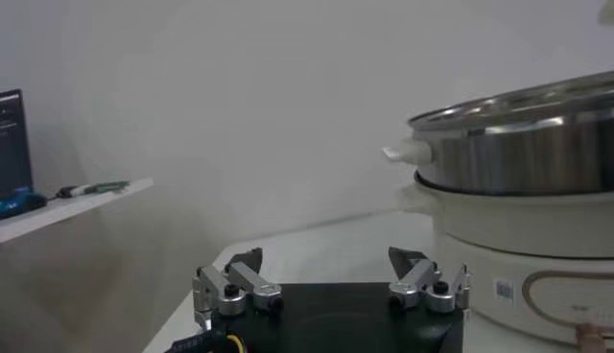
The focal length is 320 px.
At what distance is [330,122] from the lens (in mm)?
712

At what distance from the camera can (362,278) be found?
18.87 inches

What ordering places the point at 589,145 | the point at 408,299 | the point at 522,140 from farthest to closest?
the point at 522,140 > the point at 589,145 > the point at 408,299

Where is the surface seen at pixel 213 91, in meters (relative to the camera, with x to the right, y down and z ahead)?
(-0.221, -0.201, 0.720)

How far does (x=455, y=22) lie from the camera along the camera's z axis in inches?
25.29

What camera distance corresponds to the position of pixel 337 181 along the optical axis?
73.8 cm

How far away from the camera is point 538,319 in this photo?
28.5 centimetres

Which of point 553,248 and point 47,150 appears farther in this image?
point 47,150

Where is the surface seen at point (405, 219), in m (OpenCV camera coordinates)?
(0.203, 0.084, 0.670)

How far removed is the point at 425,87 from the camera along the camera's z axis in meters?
0.678

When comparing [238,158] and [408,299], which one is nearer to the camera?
[408,299]

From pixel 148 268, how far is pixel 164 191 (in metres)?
0.218

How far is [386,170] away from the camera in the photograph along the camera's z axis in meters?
0.723

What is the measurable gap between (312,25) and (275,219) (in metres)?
0.445

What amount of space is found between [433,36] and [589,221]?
528 millimetres

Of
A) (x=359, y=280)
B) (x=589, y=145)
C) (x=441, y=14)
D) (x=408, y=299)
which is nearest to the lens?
(x=408, y=299)

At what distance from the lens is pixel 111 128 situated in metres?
0.756

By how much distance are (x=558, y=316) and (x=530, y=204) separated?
0.104 meters

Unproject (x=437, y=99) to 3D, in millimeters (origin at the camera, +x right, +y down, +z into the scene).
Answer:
(277, -174, 681)

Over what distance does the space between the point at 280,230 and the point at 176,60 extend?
46.2cm

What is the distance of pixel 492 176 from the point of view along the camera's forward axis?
0.279 metres

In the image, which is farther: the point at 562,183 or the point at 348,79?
the point at 348,79

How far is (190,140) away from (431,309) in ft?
2.310
